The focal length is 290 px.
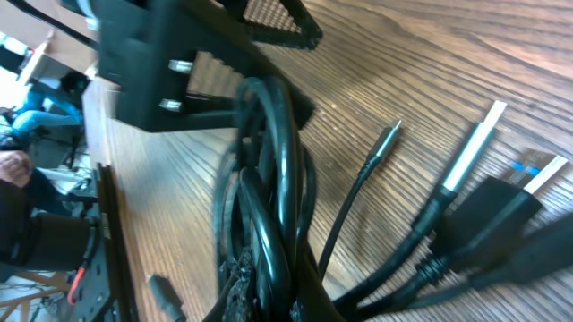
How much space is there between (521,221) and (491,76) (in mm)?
83

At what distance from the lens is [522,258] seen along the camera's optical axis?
0.130 m

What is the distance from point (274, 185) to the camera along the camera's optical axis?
87 mm

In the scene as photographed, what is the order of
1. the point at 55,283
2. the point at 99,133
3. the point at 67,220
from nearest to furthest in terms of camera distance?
the point at 67,220 → the point at 99,133 → the point at 55,283

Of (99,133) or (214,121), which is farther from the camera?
(99,133)

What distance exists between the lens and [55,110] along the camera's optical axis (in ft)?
10.113

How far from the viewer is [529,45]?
0.519 ft

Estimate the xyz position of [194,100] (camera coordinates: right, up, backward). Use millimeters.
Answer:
(-42, 28, -135)

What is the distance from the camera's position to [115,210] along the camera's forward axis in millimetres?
398

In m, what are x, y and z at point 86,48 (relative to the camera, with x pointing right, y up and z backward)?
(-0.491, 0.275, -0.714)

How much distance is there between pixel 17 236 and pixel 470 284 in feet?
1.233

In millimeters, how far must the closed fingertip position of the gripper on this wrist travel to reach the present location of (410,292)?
91

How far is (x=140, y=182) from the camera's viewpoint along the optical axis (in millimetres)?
391

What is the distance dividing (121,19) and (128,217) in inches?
13.00

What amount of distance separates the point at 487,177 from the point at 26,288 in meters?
3.206

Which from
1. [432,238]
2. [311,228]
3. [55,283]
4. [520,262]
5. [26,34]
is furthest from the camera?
[55,283]

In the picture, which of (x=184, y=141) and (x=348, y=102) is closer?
(x=348, y=102)

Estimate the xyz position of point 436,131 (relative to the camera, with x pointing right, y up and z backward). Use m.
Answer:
(0.091, 0.017, -0.174)

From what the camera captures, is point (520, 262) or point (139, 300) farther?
point (139, 300)

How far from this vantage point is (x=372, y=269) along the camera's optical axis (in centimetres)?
17.1

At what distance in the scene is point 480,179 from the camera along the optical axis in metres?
0.151

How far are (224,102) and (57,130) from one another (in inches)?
148.56

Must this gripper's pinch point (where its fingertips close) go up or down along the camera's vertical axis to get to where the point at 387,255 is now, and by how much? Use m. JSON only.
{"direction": "down", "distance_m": 0.021}

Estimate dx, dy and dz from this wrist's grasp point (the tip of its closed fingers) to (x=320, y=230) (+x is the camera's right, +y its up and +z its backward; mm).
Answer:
(25, -14, -105)

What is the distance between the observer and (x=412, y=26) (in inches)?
8.18

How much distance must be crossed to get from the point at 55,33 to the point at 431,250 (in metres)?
0.874

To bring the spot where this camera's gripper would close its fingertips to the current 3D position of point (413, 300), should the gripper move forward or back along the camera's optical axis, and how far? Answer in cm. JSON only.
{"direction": "forward", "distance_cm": 5.4}
